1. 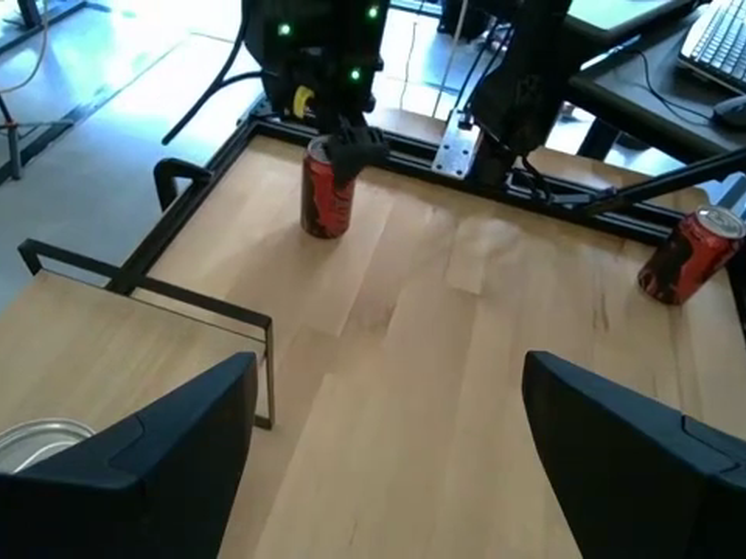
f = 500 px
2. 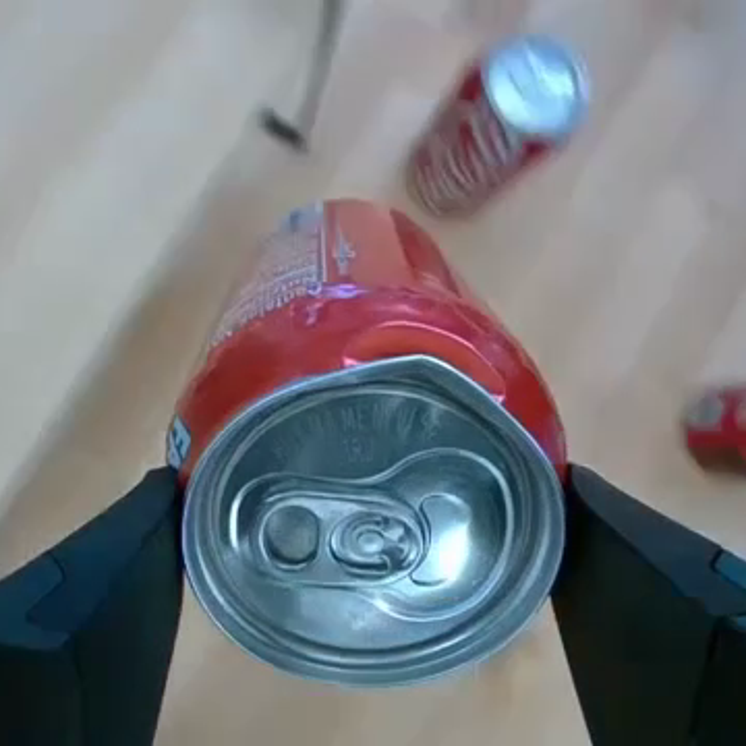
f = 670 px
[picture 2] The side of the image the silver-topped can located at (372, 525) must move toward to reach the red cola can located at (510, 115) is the right.
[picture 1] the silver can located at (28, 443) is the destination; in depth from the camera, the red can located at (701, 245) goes closer
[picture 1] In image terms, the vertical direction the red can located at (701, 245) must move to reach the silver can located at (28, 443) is down.
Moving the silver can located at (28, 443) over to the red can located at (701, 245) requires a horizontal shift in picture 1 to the right.
